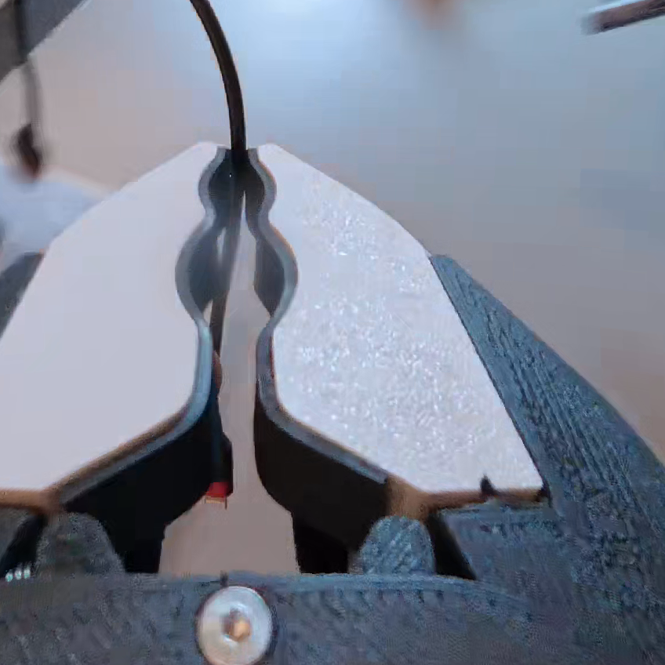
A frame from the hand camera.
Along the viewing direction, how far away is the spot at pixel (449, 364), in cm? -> Maybe 8.4 centimeters.
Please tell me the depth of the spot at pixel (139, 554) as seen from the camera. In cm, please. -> Somewhere near 35.5 centimeters.
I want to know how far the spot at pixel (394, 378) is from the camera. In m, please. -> 0.081 meters or so.
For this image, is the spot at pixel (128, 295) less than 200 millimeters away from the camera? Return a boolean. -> True
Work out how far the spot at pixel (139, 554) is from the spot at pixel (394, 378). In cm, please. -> 31.5 centimeters
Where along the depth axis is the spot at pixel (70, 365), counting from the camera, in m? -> Its depth is about 0.076 meters.
